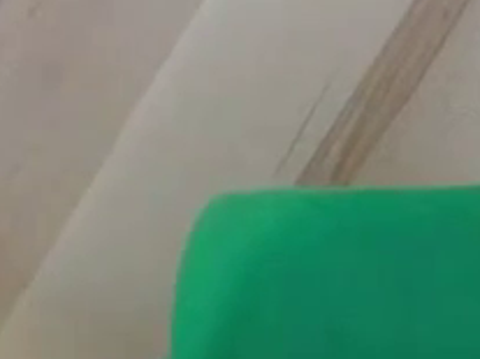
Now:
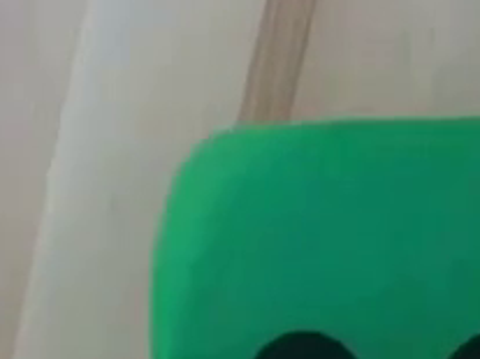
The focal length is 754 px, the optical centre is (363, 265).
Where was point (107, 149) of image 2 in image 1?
[226, 65]
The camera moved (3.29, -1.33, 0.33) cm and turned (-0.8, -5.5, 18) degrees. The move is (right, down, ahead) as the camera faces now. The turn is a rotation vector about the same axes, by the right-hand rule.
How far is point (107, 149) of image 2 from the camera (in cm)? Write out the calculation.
In image 1: (226, 65)
Lens distortion: small
With the camera's turn undone = (226, 65) rotated by (0.8, 5.5, -18) degrees = (243, 98)
Shift in x = 243 - 107 = 136 px
Pixels from centre = 243 - 363 = -120 px
Depth = (focal length * move right - pixels from centre * move ahead) / shift = (754 * 3.29 - (-120) * 0.33) / 136 = (2480.66 - (-39.6)) / 136 = 2520.26 / 136 = 18.5 cm
